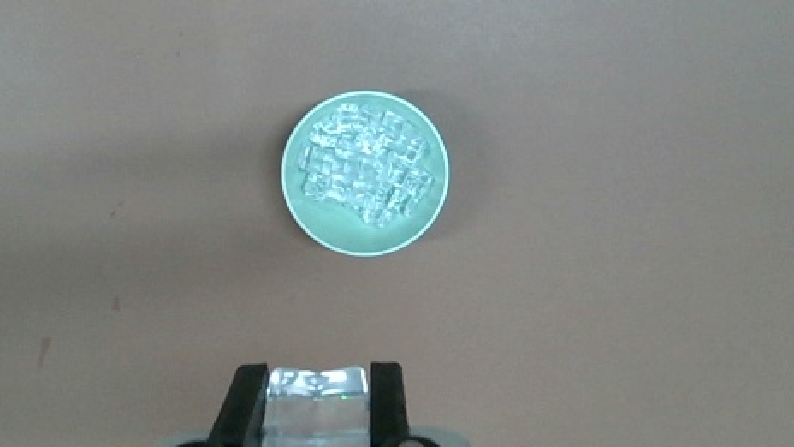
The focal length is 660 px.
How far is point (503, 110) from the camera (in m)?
0.58
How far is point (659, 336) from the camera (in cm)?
61.1
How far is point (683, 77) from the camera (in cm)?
57.4
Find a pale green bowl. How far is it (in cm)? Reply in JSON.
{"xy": [329, 223], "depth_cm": 56.1}
